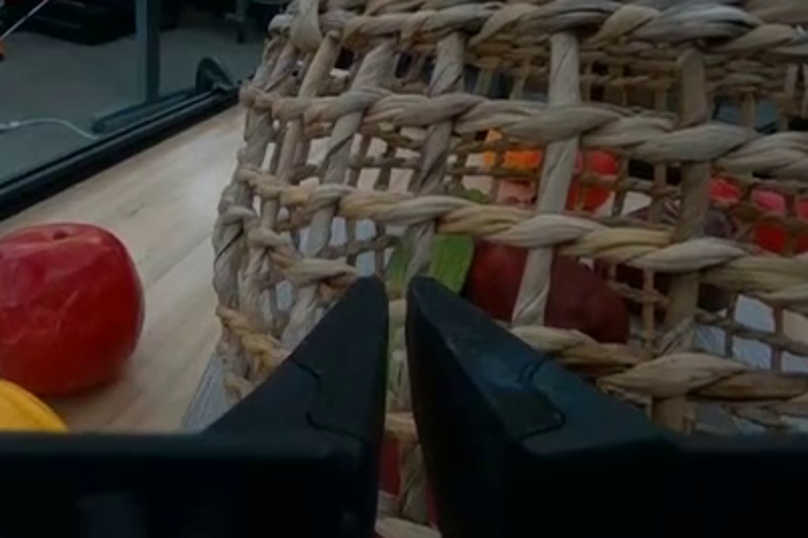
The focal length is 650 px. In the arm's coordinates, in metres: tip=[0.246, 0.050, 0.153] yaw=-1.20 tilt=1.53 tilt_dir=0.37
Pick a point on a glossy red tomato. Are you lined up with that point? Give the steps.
Glossy red tomato: pixel (55, 303)
Going straight down, the gripper lands: below the image
Error right in the image ≈ -0.127 m
Error up in the image ≈ 0.161 m
Image right, in the arm's axes = (cos(yaw), sin(yaw)) = (cos(-1.20), sin(-1.20)) = (0.362, -0.932)
Image up, in the arm's axes = (-sin(yaw), cos(yaw)) = (0.932, 0.362)
Move = error right × image right + error up × image up = -0.127 × (0.362, -0.932) + 0.161 × (0.932, 0.362) = (0.104, 0.177) m
New position = tip + move = (0.246, 0.050) + (0.104, 0.177) = (0.350, 0.227) m
Distance to move = √(0.104² + 0.177²) = 0.205 m
Lined up (within 0.02 m)? 0.205 ≥ 0.02, so no
